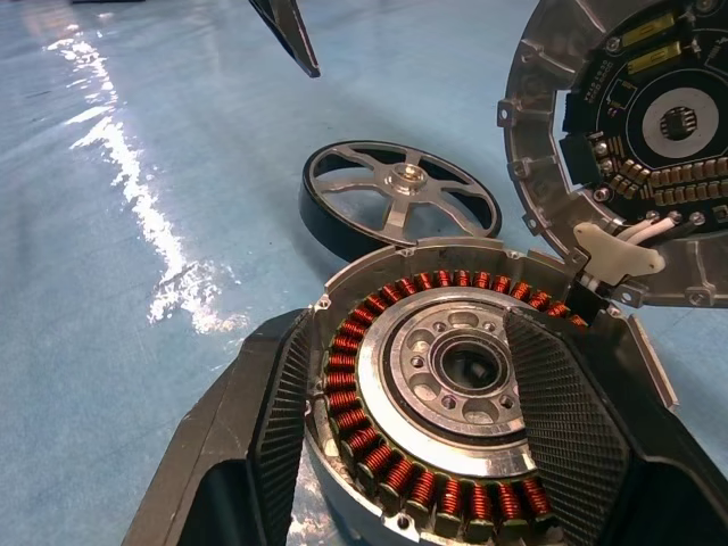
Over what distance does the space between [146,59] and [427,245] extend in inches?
16.25

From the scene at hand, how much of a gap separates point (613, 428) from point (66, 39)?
641 millimetres

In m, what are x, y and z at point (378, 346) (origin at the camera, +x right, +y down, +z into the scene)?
(0.005, 0.021, 0.126)

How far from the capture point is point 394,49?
0.407m

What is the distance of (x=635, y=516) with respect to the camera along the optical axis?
0.208 feet

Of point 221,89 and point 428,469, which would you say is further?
point 221,89

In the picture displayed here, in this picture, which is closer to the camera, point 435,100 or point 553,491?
point 553,491

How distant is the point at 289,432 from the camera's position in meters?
0.083

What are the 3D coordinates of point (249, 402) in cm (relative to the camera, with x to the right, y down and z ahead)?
(-1.7, 2.0, 7.1)

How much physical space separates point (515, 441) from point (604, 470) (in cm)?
4.0

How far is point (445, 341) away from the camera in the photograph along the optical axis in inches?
4.98

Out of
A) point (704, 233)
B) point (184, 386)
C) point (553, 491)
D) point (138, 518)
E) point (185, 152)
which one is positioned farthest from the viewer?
point (185, 152)

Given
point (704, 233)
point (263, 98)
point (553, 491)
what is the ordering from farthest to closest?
point (263, 98)
point (704, 233)
point (553, 491)

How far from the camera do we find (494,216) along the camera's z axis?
18.7 centimetres

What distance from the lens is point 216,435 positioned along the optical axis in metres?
0.066

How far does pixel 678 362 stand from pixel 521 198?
3.05 inches

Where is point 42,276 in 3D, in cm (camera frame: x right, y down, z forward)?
(-14.7, 0.2, 20.7)

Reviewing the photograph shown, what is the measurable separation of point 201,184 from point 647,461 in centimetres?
24.2

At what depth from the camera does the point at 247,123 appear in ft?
1.017

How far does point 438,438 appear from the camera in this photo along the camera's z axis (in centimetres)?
10.6

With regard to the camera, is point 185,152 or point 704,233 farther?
point 185,152

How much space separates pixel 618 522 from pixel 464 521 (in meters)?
0.038

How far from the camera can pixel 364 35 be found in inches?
17.49
